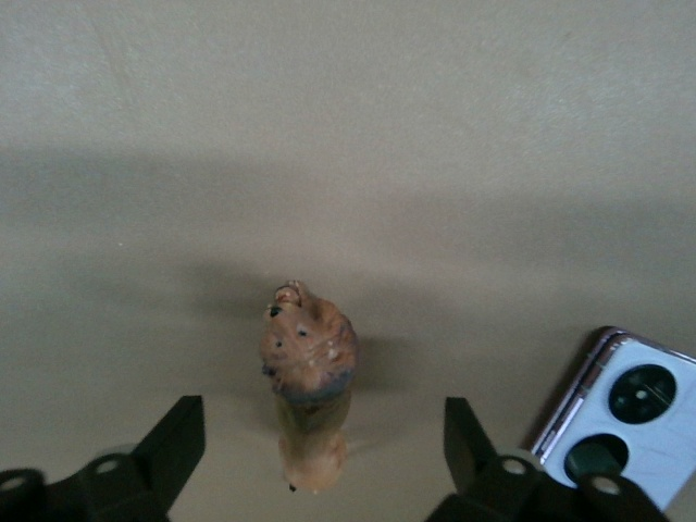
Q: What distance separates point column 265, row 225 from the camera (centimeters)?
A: 18.6 cm
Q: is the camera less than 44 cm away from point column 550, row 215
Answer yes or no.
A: yes
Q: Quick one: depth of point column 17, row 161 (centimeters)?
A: 17.7 cm
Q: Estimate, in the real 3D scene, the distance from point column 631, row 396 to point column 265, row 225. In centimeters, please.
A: 18.5 cm
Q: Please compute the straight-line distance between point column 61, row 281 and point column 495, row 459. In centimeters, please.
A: 19.3 cm
